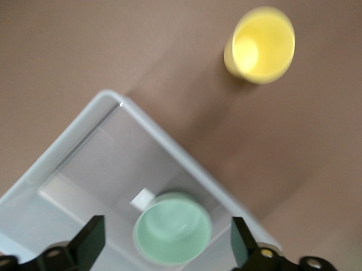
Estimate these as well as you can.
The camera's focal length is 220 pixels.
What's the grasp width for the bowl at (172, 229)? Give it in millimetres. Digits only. 116
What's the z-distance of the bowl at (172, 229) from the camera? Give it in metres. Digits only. 0.394
